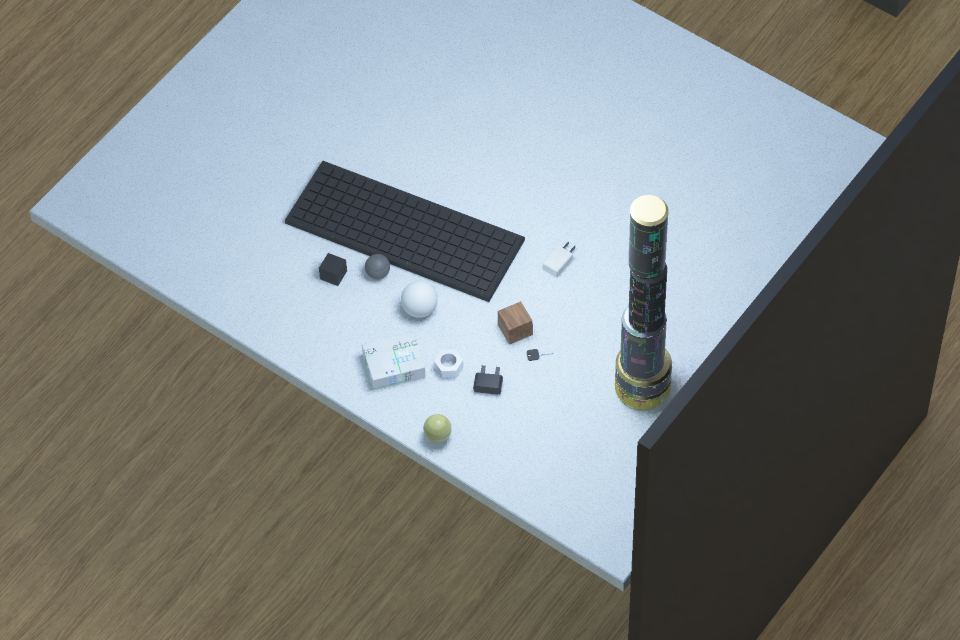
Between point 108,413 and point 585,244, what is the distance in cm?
111.7

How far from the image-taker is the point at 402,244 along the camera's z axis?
4.518 m

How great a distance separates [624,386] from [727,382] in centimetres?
36.8

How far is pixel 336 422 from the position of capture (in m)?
5.192

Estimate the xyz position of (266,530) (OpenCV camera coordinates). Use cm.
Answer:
(-37.5, 37.0, 507.1)

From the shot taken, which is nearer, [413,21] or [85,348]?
[413,21]

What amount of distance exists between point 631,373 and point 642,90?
61.0cm

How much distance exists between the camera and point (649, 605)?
4.227 metres

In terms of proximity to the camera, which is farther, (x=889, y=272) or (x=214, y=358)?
(x=214, y=358)

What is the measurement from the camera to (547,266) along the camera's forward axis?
449.0 cm

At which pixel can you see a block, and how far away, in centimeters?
[333, 269], 447.6 centimeters

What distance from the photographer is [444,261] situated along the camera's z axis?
4.498 meters

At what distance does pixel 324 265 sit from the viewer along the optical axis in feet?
14.701

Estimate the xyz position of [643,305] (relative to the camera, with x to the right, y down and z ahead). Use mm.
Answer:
(235, -21, 4143)

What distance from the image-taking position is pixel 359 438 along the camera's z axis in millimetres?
5173

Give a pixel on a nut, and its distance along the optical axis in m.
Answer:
(448, 357), 4.408 m

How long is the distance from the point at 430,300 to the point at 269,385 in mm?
884

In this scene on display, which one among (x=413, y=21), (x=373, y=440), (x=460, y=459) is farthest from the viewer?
(x=373, y=440)

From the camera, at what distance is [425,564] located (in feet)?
16.490
